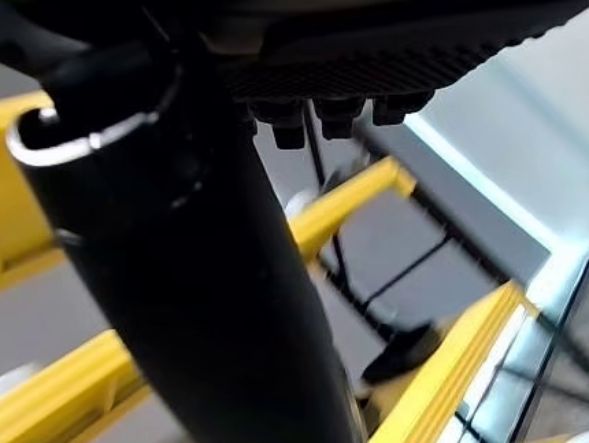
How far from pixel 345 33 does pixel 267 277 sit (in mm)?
37

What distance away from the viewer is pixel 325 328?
0.083 m

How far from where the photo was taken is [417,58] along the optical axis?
0.066 m

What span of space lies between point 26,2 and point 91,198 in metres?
0.022

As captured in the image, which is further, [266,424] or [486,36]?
[266,424]

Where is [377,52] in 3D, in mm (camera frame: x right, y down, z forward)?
(12, -25, 62)

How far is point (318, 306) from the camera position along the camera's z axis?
8.1cm

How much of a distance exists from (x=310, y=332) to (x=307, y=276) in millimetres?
11

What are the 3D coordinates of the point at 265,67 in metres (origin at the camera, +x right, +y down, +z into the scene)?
(-0.005, -0.024, 0.066)

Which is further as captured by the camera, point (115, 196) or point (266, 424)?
point (266, 424)

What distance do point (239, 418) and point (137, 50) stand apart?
6.5 centimetres

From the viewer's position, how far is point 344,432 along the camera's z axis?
91 millimetres

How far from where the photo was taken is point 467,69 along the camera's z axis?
75mm

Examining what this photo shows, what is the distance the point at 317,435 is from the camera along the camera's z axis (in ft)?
0.281

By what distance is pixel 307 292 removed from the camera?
7.8 cm

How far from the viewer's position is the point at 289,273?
72mm

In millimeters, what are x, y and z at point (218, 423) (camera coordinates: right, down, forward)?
(-15, 39, 78)

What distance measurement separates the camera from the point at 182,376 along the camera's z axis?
7.0cm

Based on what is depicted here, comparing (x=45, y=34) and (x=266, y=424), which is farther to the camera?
(x=266, y=424)
